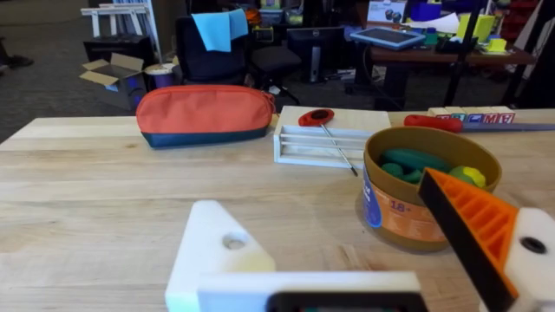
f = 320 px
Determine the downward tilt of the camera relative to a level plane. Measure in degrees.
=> 33 deg
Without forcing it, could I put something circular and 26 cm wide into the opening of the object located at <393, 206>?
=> Nope
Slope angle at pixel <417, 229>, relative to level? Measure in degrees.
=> 85 deg
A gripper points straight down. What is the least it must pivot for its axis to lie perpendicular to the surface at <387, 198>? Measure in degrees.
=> 88 deg
